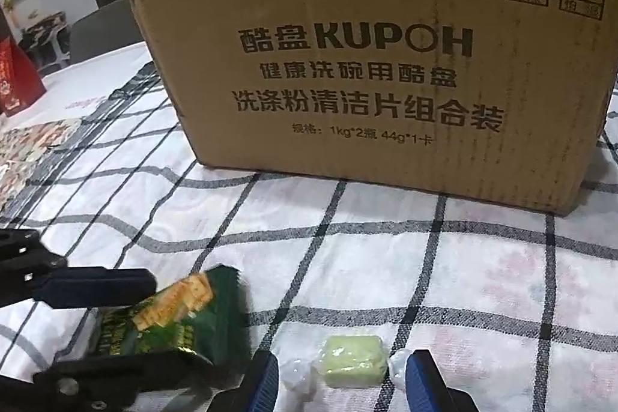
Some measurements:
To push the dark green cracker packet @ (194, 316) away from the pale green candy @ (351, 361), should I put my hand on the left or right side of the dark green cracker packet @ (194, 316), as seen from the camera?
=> Right
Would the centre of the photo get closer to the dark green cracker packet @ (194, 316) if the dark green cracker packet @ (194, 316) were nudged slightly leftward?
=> No
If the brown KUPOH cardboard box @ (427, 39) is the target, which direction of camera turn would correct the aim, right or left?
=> Right
